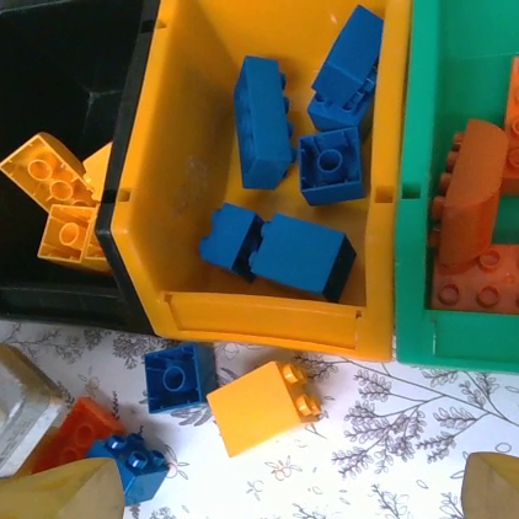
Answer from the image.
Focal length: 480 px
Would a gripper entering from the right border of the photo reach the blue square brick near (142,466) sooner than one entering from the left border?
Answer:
no
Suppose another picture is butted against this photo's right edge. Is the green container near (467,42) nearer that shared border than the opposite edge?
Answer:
yes
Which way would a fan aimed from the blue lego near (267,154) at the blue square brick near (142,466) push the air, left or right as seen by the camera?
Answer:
left
